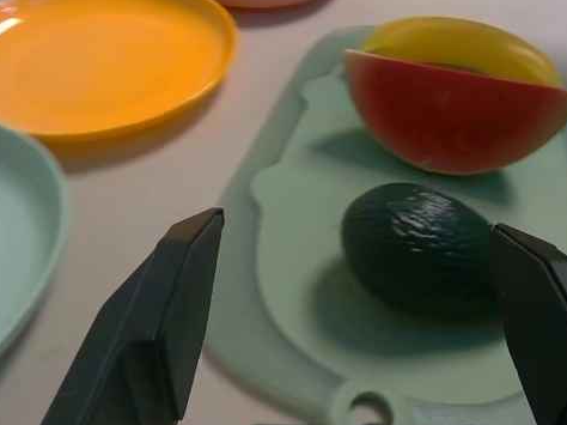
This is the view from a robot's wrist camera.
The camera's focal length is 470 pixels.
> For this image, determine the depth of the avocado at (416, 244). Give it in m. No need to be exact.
About 0.18 m.
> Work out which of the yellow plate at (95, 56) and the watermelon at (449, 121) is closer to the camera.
the watermelon
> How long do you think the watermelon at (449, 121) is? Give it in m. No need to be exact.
I'd put the watermelon at (449, 121) at 0.10 m.
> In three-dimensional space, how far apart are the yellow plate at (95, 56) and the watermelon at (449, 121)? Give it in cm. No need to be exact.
roughly 26 cm
